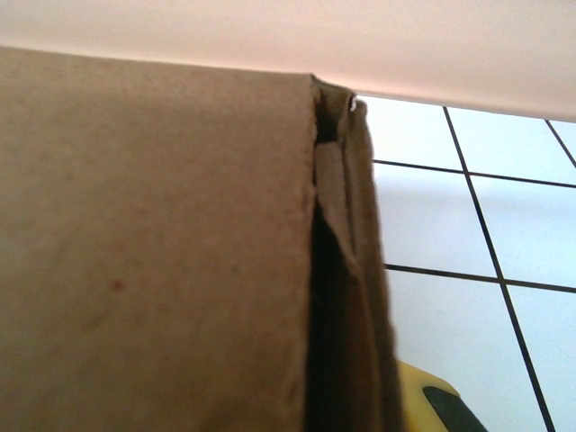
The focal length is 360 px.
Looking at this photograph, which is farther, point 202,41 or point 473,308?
point 202,41

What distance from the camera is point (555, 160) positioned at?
0.302 meters

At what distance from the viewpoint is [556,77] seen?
352 mm

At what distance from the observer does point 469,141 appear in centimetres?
31.0

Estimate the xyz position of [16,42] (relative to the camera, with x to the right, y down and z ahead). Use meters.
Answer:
(-0.287, -0.187, 0.373)

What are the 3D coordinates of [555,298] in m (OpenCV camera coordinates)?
(0.161, 0.047, 0.212)

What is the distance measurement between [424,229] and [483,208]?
0.055m

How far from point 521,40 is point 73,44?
0.448 m

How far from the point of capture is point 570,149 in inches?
12.33

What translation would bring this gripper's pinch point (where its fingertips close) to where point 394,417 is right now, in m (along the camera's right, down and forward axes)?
(0.015, -0.002, -0.035)

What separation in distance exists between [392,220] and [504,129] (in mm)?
177

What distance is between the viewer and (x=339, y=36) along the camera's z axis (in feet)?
1.132

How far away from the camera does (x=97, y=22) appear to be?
1.175ft

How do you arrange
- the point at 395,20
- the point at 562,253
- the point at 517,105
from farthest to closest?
the point at 517,105
the point at 395,20
the point at 562,253

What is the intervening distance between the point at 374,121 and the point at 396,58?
0.286ft

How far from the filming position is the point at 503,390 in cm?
17.5

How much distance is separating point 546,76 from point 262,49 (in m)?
0.287

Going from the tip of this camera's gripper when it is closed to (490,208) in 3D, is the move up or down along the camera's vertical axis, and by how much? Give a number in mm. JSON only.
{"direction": "up", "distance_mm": 43}

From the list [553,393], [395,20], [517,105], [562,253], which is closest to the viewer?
[553,393]

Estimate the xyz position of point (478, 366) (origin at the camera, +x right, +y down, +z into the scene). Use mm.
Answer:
(98, 76, 182)

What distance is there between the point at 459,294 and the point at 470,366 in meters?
0.042

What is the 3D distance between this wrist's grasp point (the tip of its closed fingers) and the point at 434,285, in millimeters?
146

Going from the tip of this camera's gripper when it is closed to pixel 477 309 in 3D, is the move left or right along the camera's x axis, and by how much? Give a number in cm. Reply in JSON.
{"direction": "right", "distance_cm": 10.7}

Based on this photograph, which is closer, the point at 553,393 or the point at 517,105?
the point at 553,393

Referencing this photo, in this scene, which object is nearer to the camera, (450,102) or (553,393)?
(553,393)

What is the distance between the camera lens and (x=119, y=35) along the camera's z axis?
0.363m

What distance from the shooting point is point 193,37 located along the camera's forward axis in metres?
0.359
